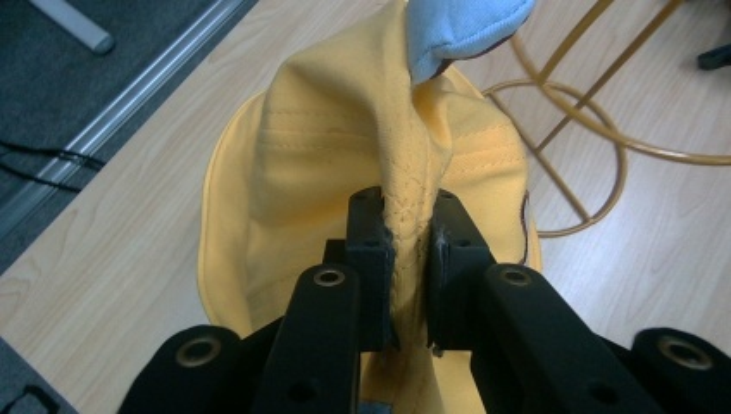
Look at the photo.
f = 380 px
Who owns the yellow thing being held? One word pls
Unknown

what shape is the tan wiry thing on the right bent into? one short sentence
It has rounded loops joined by straight rods.

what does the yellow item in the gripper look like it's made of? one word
Fabric

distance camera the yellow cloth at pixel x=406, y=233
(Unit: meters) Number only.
0.089

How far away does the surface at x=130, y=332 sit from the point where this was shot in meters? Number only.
0.326

